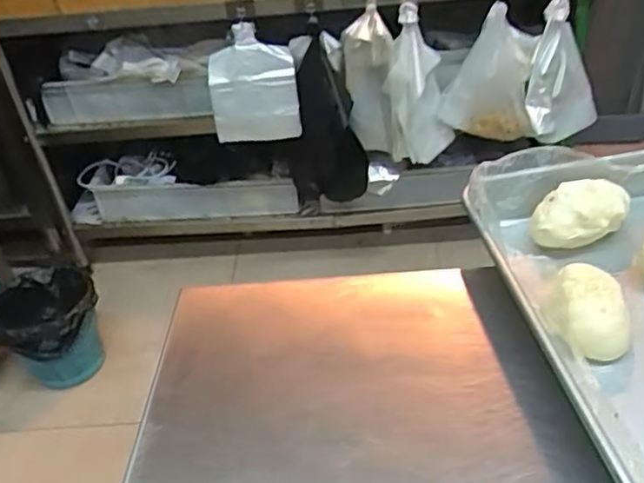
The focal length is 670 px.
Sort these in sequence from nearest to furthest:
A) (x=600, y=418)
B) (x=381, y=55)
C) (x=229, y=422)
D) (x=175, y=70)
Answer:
(x=600, y=418) → (x=229, y=422) → (x=381, y=55) → (x=175, y=70)

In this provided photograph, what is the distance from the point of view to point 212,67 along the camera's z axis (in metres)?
1.67

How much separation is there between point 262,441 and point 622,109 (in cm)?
189.8

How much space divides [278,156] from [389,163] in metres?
0.31

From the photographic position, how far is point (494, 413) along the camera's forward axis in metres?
0.47

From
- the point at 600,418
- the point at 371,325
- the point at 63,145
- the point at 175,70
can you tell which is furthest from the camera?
the point at 63,145

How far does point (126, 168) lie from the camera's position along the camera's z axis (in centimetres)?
197.3

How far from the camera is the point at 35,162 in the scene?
6.407ft

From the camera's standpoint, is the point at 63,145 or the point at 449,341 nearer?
the point at 449,341

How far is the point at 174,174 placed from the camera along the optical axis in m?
1.93

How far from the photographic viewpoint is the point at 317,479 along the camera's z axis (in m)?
0.45

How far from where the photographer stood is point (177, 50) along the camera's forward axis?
5.641 ft

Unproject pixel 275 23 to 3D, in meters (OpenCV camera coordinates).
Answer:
(-0.107, -0.506, 1.567)

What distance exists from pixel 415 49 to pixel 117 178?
97.6 cm

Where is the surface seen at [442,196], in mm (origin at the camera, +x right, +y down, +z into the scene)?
(341, -126, 1887)

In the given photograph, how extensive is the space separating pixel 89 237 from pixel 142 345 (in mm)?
460

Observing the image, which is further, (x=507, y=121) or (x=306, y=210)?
(x=306, y=210)

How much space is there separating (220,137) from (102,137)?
0.35 m

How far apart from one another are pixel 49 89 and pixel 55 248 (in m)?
0.57

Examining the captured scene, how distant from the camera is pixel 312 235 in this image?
1990 mm

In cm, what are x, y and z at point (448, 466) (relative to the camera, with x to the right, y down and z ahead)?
(8.5, 15.1, 44.7)

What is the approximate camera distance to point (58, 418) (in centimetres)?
169.6

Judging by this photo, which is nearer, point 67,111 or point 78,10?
point 78,10
